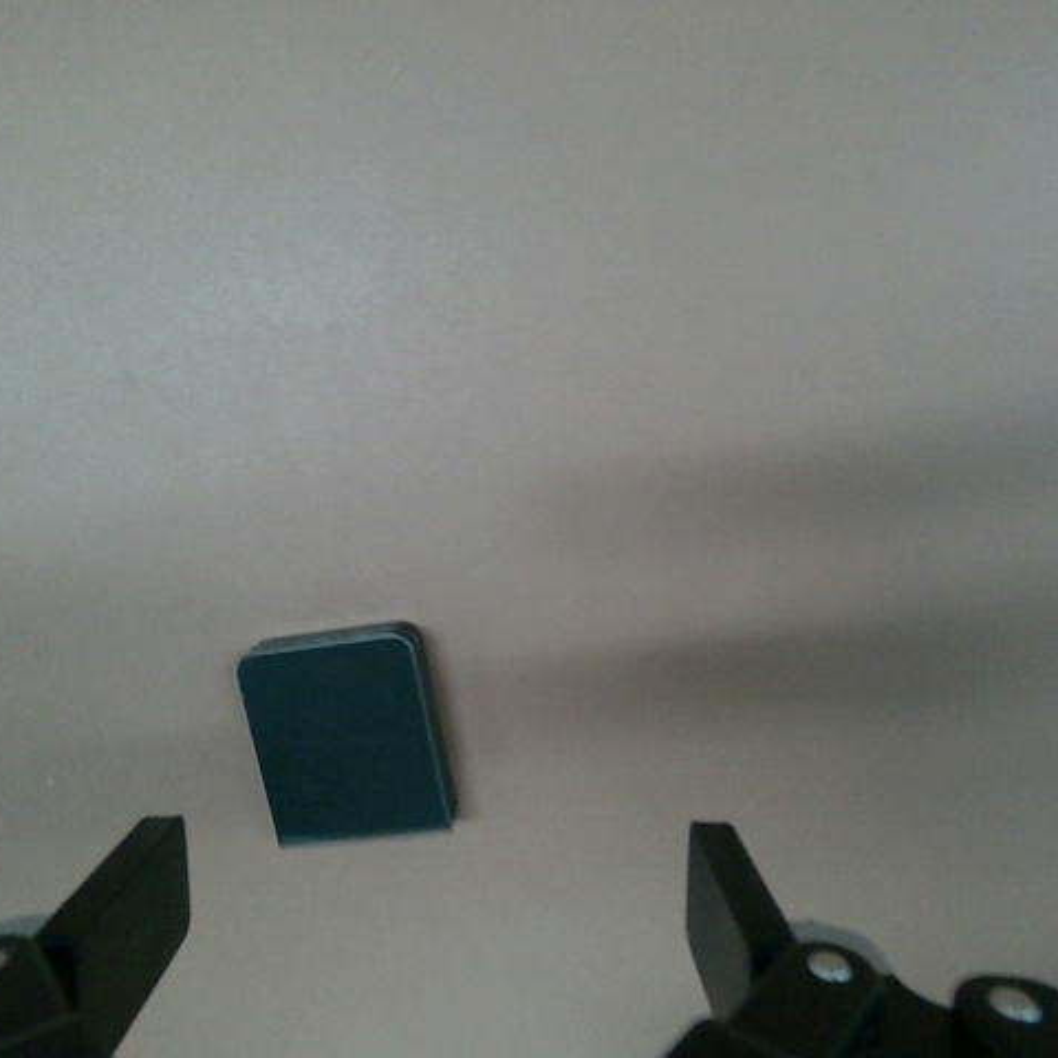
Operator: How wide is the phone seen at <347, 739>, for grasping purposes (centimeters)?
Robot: Approximately 7.5 centimeters.
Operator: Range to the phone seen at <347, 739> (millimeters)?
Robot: Its depth is about 328 millimeters.
